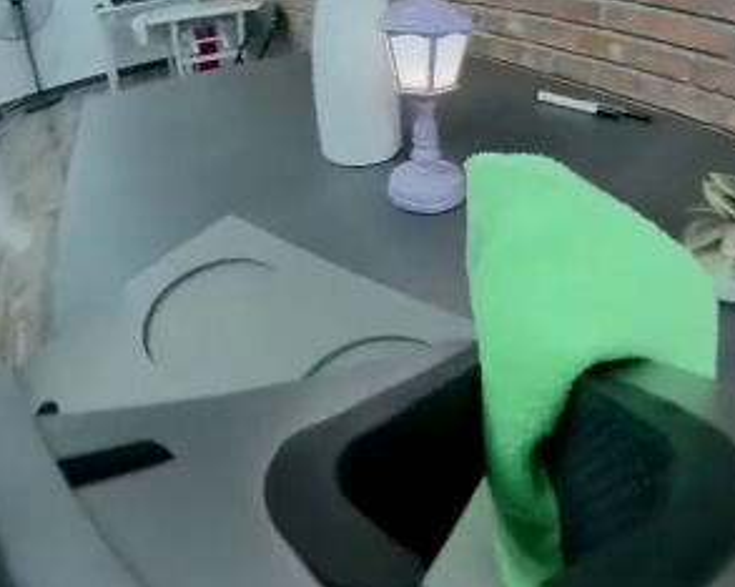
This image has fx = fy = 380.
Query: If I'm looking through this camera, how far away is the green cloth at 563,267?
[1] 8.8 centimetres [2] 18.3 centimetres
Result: 1
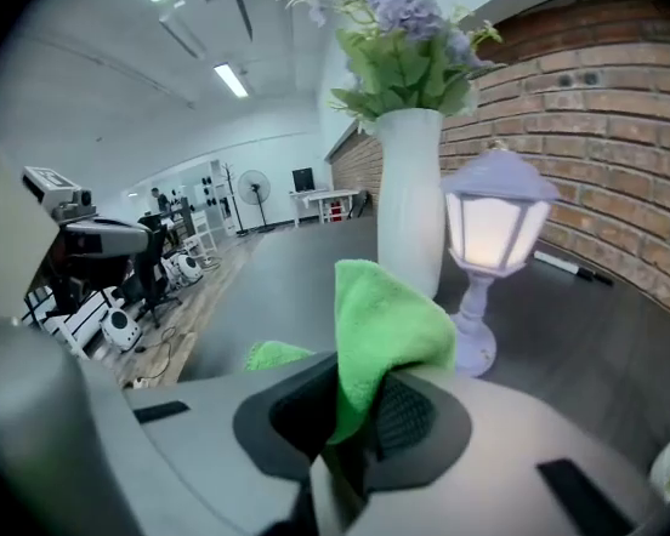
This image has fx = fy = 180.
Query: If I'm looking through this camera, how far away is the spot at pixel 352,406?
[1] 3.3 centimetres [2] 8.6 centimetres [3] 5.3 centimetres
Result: 2
